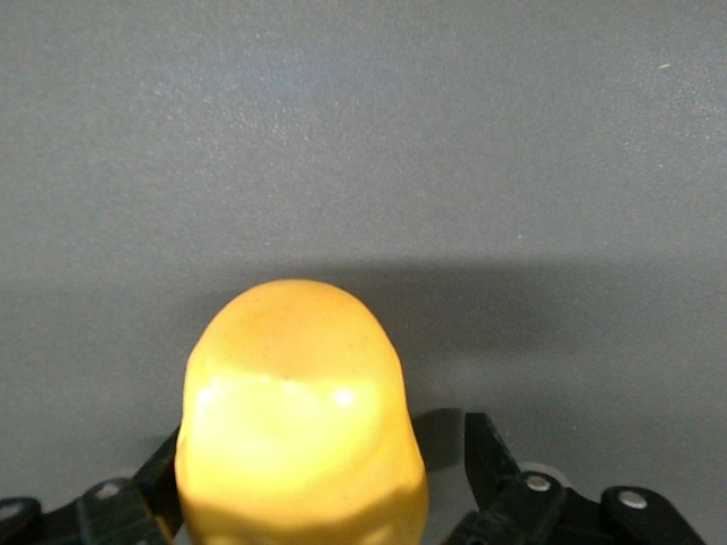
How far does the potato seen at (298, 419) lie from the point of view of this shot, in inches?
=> roughly 4.0 inches
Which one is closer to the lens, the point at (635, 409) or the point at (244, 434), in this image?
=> the point at (244, 434)
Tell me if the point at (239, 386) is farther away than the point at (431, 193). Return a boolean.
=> false
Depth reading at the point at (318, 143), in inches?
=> roughly 5.4 inches
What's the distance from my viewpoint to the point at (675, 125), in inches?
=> roughly 5.5 inches
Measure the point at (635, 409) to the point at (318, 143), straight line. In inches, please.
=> roughly 5.5 inches
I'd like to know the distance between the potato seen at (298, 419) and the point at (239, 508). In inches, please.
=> roughly 1.0 inches
